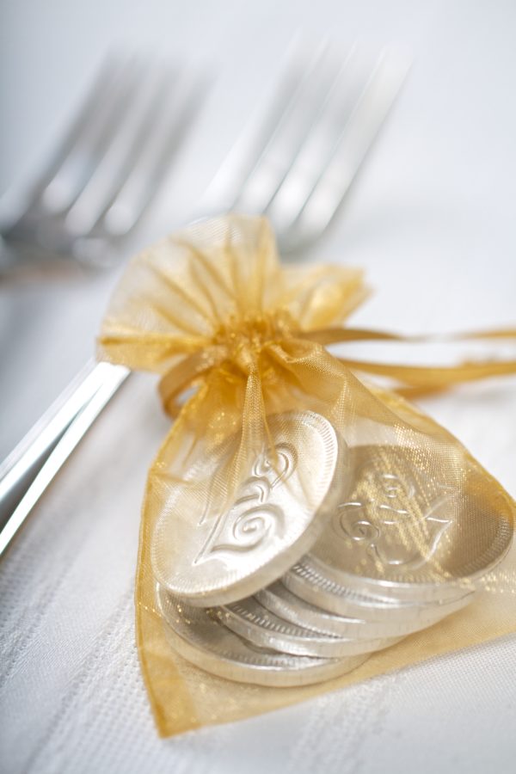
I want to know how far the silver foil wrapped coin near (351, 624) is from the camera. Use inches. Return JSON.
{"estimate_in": 8.0}
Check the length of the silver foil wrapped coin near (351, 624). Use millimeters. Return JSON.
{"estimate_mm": 35}
